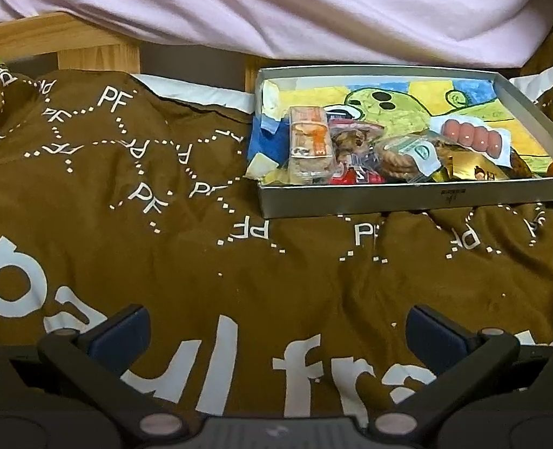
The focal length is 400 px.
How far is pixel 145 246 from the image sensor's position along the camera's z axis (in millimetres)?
291

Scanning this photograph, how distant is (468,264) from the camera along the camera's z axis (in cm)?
28.8

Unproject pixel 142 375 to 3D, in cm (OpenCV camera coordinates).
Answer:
(-6.7, 7.6, 18.4)

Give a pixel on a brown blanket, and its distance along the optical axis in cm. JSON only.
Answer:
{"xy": [71, 225], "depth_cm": 26.5}

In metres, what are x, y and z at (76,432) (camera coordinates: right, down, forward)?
(-0.033, 0.035, 0.055)

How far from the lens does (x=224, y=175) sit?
40.0 cm

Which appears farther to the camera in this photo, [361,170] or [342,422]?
[361,170]

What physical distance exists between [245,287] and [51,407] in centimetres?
20.9

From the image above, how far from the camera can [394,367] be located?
212 mm

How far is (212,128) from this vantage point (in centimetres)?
44.1

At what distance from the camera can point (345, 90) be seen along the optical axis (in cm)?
50.5

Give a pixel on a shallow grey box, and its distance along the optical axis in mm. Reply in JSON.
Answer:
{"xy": [427, 197], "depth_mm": 330}

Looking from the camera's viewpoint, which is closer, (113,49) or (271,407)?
(271,407)

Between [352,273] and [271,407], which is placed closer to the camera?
[271,407]

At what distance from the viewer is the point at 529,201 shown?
0.343 meters

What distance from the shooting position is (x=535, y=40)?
0.510 metres

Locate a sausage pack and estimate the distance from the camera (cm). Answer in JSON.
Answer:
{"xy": [473, 136], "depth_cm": 35.1}

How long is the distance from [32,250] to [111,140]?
0.556 ft

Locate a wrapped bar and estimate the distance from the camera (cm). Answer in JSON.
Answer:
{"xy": [309, 145], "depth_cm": 31.8}

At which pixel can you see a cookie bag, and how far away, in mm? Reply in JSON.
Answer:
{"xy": [405, 155], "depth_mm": 324}

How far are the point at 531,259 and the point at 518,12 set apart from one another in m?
0.473

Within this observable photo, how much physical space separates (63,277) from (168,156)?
0.605ft

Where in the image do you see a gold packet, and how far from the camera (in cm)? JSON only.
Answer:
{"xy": [473, 169], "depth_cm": 32.2}
